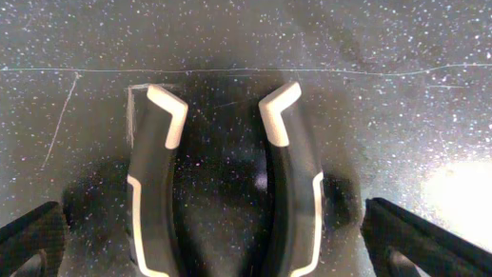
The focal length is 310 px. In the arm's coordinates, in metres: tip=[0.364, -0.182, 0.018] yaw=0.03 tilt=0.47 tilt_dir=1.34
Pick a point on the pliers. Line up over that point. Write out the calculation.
Pliers: at (293, 248)
Spot straight below the gripper: (207, 215)
Offset right in the image ~ 0.024 m
Offset up in the image ~ -0.005 m
Image right, in the arm's axes = (cos(yaw), sin(yaw)) = (cos(0.03), sin(0.03)) = (1.000, 0.030)
Image up, in the arm's axes = (-sin(yaw), cos(yaw)) = (-0.030, 1.000)
Move = offset right * image right + offset up * image up = 0.024 * (1.000, 0.030) + (-0.005) * (-0.030, 1.000) = (0.024, -0.004) m
Target = tip + move = (0.364, -0.182) + (0.024, -0.004) = (0.388, -0.186) m
Distance to move = sqrt(0.024**2 + (-0.004)**2) = 0.024 m
Lined up before moving (within 0.02 m)? 0.024 >= 0.02, so no
